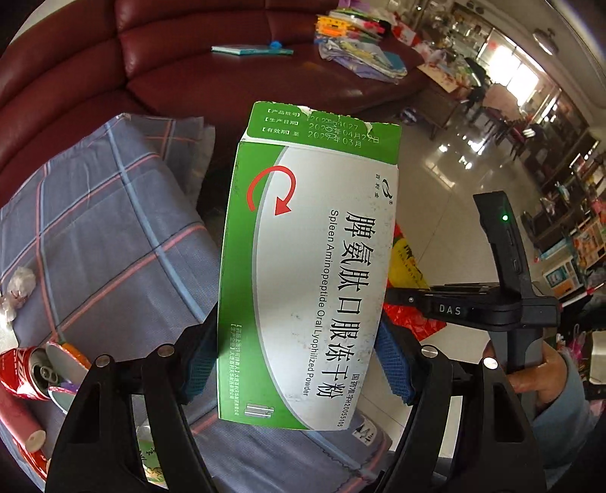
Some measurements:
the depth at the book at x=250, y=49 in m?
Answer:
0.611 m
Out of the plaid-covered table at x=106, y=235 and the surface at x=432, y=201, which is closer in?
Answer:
the plaid-covered table at x=106, y=235
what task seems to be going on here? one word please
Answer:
grasping
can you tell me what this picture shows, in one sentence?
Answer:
a living room with a dark red leather sofa, a plaid cloth-covered surface with some cans and clutter on it, and a green and white medicine box held up in front of the camera.
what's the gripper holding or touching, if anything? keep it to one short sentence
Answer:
it's holding a green and white box with chinese writing on it.
